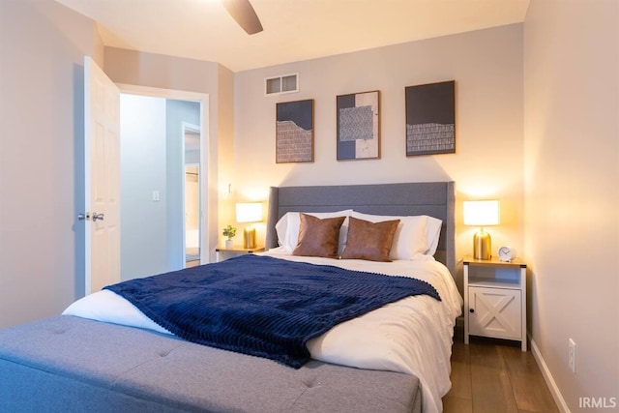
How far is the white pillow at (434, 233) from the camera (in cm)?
293.6
